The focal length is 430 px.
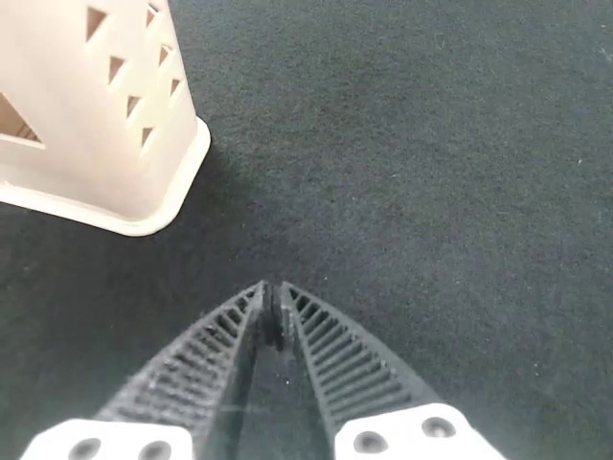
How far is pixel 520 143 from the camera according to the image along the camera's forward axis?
0.24 m

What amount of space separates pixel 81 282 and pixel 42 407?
0.182 ft

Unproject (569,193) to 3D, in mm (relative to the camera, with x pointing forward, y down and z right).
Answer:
(228, -16, 140)

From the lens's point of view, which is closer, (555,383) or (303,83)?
(555,383)

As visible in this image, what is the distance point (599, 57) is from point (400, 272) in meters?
0.20

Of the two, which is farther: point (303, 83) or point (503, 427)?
point (303, 83)

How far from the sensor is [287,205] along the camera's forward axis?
224 mm

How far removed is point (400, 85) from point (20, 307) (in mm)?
231

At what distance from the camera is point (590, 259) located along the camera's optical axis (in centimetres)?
21.2

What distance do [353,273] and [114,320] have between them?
11.3 centimetres

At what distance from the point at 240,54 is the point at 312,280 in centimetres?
15.2

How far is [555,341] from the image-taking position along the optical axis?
7.68 inches

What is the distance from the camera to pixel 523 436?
179 millimetres

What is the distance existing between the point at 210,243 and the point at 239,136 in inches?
2.60

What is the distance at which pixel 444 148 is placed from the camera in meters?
0.24

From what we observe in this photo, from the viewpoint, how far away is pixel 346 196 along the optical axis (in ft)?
0.74

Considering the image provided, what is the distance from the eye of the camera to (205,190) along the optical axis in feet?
0.75

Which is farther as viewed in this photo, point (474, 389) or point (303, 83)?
point (303, 83)

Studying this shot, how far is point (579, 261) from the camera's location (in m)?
0.21

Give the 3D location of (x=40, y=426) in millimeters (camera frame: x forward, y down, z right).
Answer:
(181, 84, -108)

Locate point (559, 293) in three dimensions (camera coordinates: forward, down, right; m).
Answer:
(0.205, 0.033, 0.121)
